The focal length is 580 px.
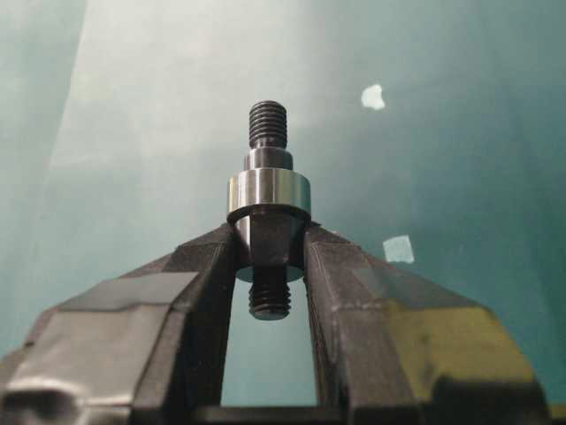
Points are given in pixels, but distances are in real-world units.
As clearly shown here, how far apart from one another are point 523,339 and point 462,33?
146 millimetres

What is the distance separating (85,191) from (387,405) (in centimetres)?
24.9

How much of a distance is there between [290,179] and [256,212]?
1.3 centimetres

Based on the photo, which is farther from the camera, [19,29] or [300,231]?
[19,29]

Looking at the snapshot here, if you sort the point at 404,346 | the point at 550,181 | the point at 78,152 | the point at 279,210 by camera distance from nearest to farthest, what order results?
the point at 404,346 → the point at 279,210 → the point at 550,181 → the point at 78,152

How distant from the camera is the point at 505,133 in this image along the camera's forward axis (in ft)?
0.823

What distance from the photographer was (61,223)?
0.289 metres

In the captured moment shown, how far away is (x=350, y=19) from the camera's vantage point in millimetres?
298

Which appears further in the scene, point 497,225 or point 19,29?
point 19,29

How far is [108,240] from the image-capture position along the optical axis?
0.916 feet

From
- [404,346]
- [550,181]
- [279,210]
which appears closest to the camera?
[404,346]

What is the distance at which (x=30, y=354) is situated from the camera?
7.9 cm

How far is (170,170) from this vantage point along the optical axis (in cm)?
28.8

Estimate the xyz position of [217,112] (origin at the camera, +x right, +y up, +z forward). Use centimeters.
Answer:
(-3.2, 5.6, 29.6)

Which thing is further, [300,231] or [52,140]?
[52,140]

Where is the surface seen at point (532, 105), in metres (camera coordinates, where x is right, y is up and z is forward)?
(0.112, 0.051, 0.253)

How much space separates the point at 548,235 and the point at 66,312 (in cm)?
20.4

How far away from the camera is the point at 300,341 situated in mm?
240

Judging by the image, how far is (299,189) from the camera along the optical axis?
15.2 cm

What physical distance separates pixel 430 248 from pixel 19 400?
0.199m

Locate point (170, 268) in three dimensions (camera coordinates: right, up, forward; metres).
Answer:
(-0.021, -0.009, 0.111)

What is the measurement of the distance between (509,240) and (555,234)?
0.018 m

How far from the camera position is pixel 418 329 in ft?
0.273
